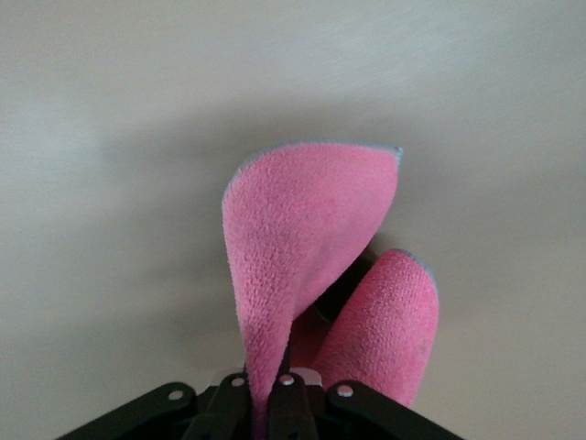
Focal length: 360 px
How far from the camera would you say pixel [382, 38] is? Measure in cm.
Pixel [382, 38] sits about 20.6 centimeters away.
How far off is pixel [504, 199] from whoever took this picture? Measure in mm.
Estimated at 232 millimeters.
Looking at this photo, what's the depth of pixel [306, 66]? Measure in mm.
214 millimeters from the camera.
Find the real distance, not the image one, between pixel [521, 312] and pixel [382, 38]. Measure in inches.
roughly 8.4 inches
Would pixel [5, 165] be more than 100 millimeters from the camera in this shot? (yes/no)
Yes.
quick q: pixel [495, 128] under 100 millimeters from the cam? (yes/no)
No.
